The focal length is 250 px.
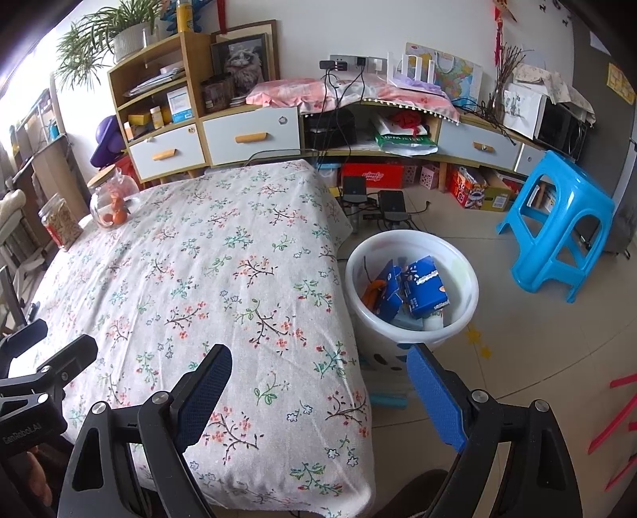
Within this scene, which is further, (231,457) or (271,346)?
(271,346)

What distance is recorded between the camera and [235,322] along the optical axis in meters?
0.26

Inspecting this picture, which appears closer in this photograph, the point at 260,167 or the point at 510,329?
the point at 260,167

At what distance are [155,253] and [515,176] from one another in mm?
1528

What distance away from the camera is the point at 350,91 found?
27.32 inches

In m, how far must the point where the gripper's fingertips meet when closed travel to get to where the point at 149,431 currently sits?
0.10

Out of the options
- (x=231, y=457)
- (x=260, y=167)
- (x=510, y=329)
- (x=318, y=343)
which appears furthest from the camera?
(x=510, y=329)

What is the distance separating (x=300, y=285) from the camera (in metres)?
0.29

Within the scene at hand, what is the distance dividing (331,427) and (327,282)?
0.17 metres

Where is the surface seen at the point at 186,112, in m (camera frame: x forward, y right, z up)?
(0.703, -0.532, 0.670)

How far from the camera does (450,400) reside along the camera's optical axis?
0.07 m

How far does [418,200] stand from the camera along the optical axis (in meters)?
0.99

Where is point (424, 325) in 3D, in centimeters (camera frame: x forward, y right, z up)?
(34.2, 15.7, -6.8)

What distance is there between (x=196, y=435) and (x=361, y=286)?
0.32 m

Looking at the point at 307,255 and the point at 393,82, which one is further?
the point at 393,82

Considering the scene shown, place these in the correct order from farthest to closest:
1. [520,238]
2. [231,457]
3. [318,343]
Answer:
[520,238] > [318,343] > [231,457]

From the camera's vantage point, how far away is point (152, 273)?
317 millimetres

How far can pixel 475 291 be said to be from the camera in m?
0.28

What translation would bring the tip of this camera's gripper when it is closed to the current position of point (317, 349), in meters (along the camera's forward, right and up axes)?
(0.106, -0.004, -0.032)

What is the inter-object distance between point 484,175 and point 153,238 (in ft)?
4.34

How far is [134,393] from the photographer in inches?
7.68

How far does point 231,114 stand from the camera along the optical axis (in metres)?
0.71

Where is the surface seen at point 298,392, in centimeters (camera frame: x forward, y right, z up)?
(20.5, -2.0, -10.2)

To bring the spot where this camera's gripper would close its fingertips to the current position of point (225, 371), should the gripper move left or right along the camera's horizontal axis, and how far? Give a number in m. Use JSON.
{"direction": "left", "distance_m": 0.043}

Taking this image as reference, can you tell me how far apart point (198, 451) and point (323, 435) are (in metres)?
0.12

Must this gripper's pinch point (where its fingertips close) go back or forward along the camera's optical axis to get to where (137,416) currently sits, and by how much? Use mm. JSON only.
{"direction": "back", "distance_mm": 75}

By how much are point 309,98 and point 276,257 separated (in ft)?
2.38
